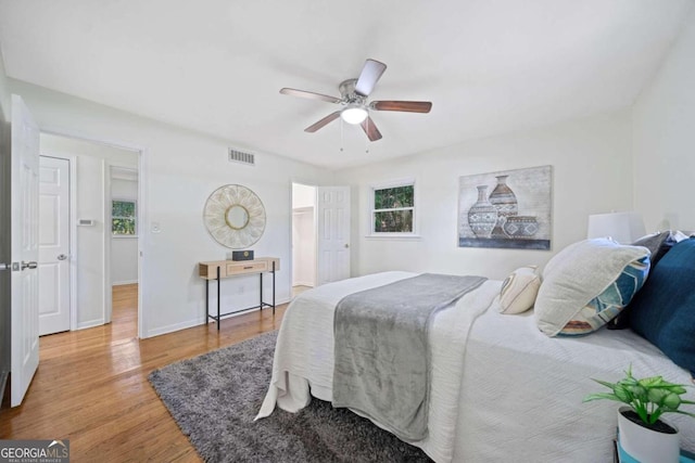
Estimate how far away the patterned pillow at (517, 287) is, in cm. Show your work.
Edges: (519, 267), (519, 313)
Real span ≈ 25.7 cm
Span in the image = 313 - 267 = 46 px
Focal length ≈ 270 px
Depth = focal length × real span / span in the image = 270 × 25.7 / 46 = 150.8 cm
